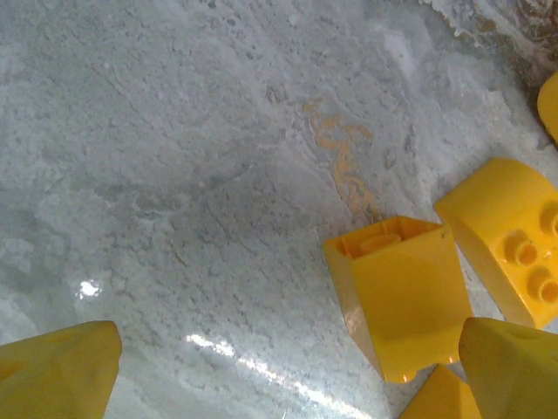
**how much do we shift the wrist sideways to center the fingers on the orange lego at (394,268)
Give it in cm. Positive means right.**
3.0

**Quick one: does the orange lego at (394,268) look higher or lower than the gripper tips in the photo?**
higher

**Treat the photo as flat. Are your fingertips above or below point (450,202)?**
below

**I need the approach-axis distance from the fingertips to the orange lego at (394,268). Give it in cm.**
1.2

